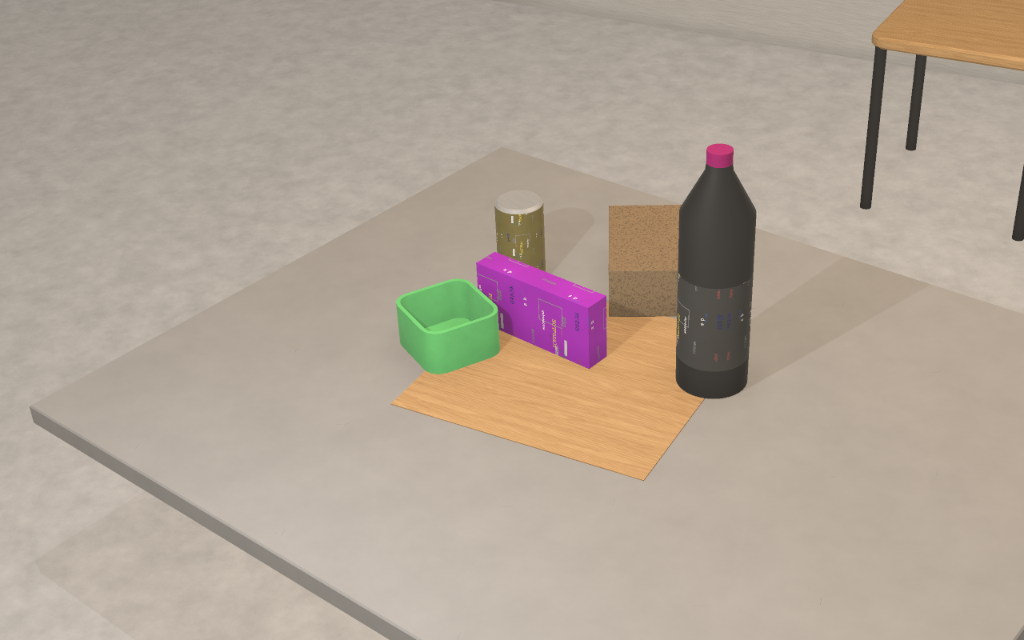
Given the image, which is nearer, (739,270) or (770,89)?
(739,270)

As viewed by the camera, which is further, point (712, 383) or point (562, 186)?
point (562, 186)

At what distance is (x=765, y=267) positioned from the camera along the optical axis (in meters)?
1.987

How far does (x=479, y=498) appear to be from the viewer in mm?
1586

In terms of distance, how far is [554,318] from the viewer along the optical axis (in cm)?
179.2

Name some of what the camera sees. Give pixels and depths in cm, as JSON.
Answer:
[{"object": "bin", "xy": [445, 314], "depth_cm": 189.0}, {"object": "bottle", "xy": [715, 281], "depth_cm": 163.7}]

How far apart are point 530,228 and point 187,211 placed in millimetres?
2064

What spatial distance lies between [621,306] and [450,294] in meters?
0.226

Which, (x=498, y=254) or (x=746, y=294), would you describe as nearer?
(x=746, y=294)

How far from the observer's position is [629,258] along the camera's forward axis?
1880mm

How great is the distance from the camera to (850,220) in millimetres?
3574

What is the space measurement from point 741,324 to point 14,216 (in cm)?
266.0

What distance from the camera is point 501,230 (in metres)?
1.925

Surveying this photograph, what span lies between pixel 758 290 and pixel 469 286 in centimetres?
39.8

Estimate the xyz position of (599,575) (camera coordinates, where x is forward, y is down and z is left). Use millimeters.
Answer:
(1471, 264, -90)

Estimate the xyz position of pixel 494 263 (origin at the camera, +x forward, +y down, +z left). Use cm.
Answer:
(184.2, -7.3, 2.3)

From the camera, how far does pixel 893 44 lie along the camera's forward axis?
3364 mm

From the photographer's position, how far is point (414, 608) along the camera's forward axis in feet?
4.732
